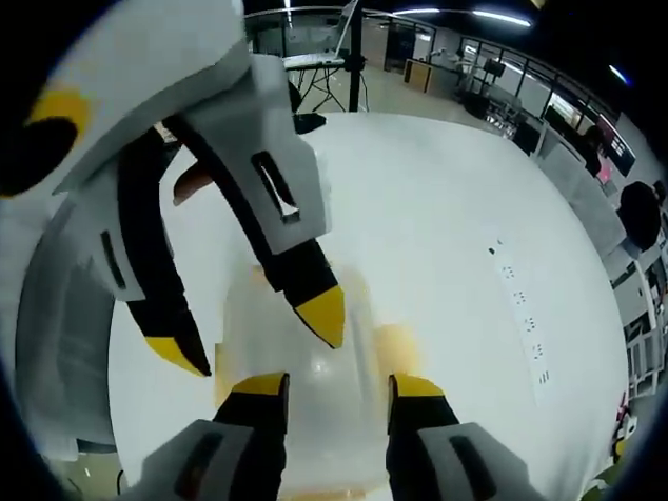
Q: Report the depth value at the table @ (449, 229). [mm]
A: around 295 mm
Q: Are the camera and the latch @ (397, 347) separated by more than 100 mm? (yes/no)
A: yes
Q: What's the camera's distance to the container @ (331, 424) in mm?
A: around 157 mm
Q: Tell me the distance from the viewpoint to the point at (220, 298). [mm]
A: around 227 mm
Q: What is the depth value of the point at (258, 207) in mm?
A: around 68 mm
